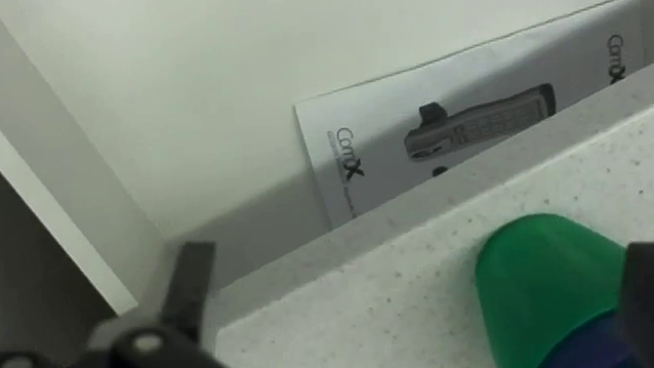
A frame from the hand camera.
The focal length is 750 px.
depth check: the surface at 372,71 vs the surface at 46,139, which is farther
(a) the surface at 372,71
(b) the surface at 46,139
(a)
Distance of the surface at 157,268 from the lens?
(a) 17.7 cm
(b) 70.5 cm
(c) 44.5 cm
(d) 28.1 cm
(c)
i need the depth for the surface at 247,333
(a) 15.0 cm
(b) 69.1 cm
(c) 32.2 cm
(c)
Does the gap between the lens and the surface at 394,175 exceed 20 cm?
(a) Yes
(b) No
(a)
Report the depth difference of the surface at 111,99 with respect to the surface at 427,217.
(a) 12.4 cm
(b) 6.9 cm
(c) 3.9 cm
(a)
